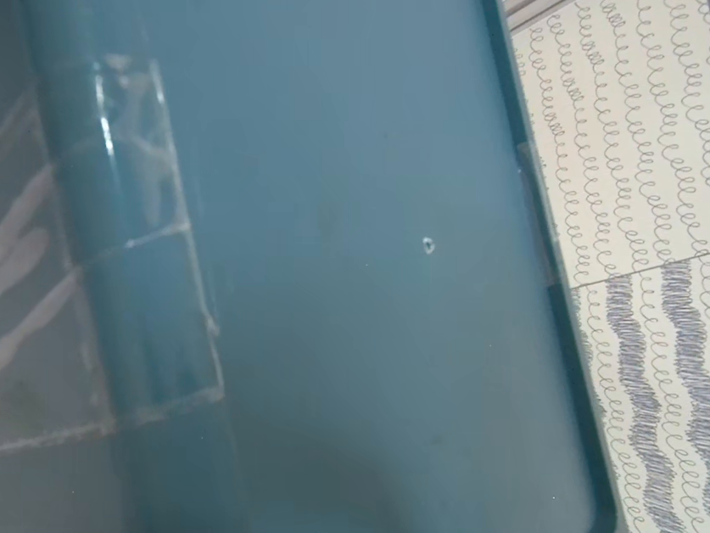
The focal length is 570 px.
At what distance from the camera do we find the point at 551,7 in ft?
2.661

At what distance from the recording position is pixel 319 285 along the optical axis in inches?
4.27

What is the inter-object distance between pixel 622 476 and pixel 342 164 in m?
0.719

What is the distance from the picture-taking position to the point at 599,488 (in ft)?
0.679

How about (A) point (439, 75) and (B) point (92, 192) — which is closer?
(B) point (92, 192)

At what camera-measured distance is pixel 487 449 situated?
14.9cm

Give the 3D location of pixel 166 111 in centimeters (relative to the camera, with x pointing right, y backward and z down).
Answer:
(-2.8, -8.2, -2.1)

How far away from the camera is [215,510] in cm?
7.2

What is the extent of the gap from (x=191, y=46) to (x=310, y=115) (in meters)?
0.031

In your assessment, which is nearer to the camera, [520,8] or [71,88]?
[71,88]

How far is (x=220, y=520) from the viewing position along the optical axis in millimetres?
72

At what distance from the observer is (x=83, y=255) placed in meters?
0.071

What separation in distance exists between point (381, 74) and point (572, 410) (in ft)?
0.418

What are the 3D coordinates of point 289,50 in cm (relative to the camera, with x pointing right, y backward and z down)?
(-1.4, -11.9, -3.9)

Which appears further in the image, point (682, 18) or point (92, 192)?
point (682, 18)

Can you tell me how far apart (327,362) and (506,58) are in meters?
0.153

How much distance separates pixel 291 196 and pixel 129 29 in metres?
0.039

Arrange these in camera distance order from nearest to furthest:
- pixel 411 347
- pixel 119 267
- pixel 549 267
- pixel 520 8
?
pixel 119 267
pixel 411 347
pixel 549 267
pixel 520 8

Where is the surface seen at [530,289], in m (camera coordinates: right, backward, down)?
(0.055, -0.200, 0.009)

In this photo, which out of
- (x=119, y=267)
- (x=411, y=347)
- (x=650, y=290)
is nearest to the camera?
(x=119, y=267)

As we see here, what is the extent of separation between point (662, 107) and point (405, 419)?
0.718 metres

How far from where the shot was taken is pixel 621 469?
72.0 cm

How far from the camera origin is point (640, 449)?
27.99 inches
